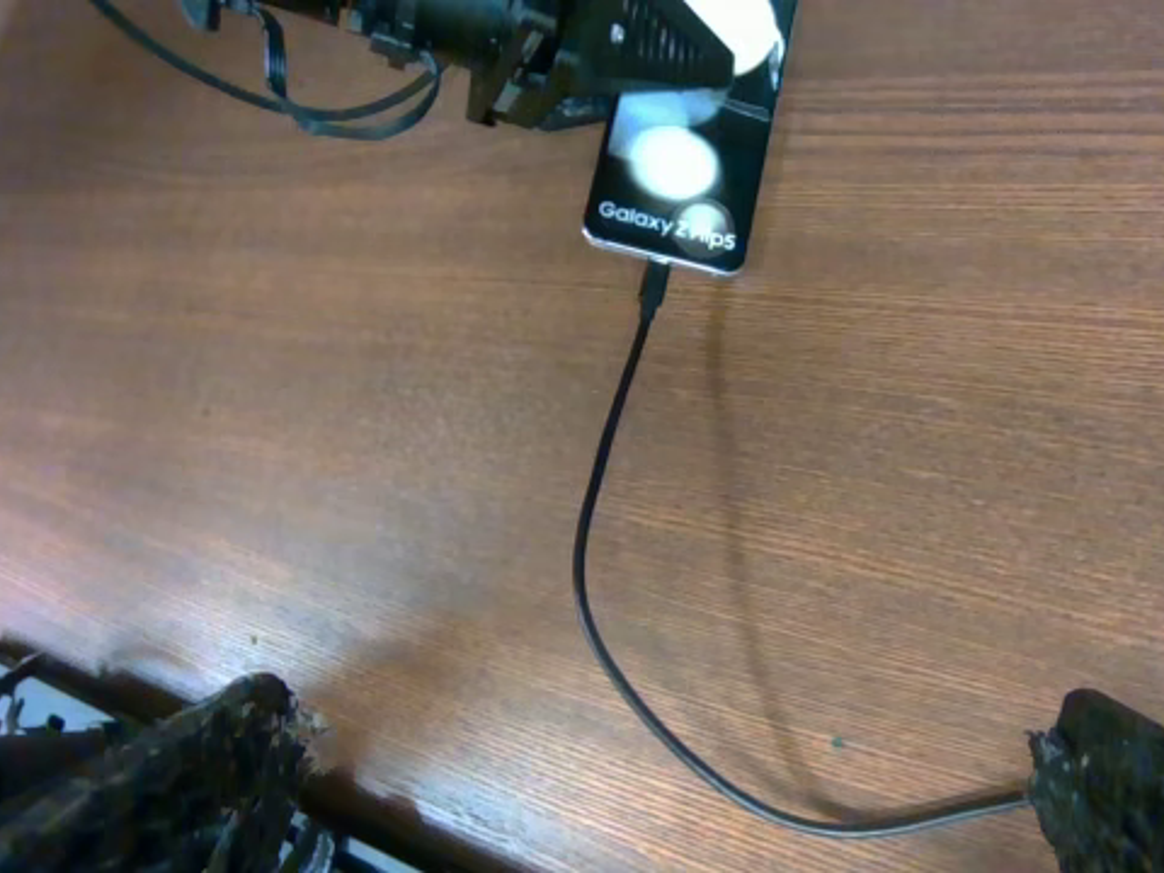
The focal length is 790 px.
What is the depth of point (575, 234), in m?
0.390
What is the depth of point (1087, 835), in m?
0.086
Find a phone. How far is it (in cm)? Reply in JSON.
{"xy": [682, 149], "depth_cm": 35.0}
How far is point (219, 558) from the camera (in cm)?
43.0
